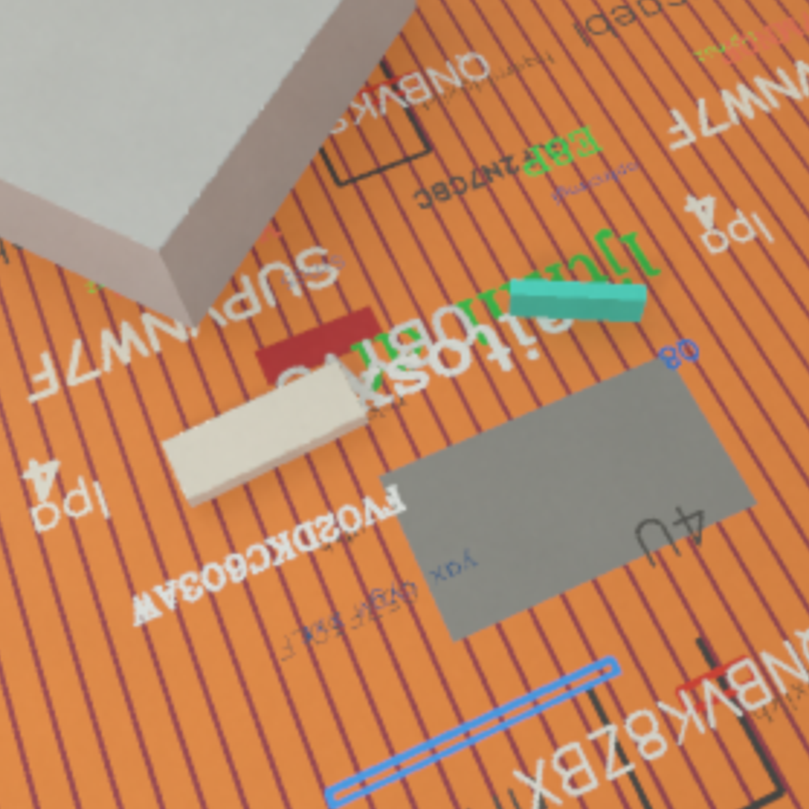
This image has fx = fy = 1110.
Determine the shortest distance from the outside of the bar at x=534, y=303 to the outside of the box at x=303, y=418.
about 89 millimetres

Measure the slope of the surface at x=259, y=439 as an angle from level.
about 0°

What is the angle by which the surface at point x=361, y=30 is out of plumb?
about 0°

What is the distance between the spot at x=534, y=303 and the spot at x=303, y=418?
about 128 millimetres

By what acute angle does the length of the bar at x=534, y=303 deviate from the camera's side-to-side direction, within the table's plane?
about 4°

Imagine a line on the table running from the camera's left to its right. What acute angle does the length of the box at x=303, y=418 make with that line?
about 27°

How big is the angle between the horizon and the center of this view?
about 66°

